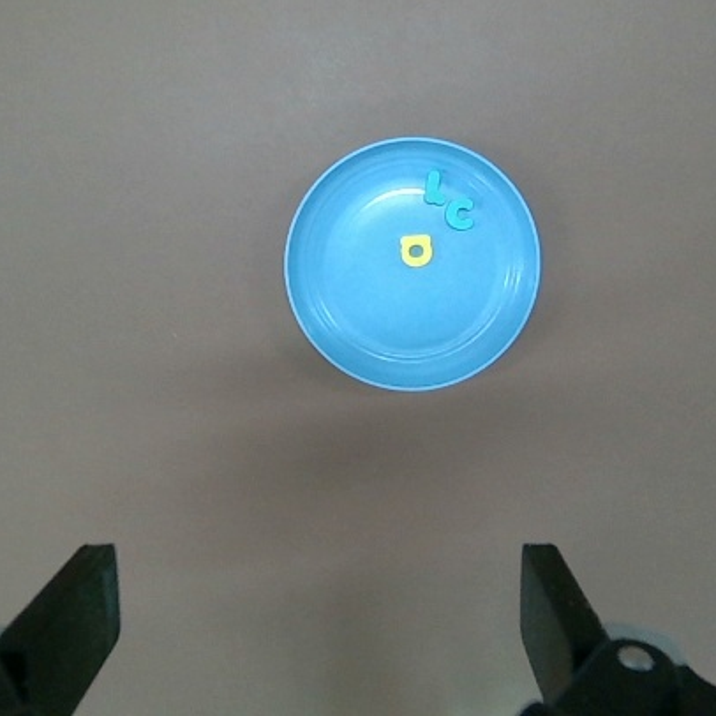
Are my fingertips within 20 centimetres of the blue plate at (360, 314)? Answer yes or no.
no
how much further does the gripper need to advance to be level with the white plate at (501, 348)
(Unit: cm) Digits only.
no white plate in this image
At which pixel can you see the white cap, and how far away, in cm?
no white cap visible
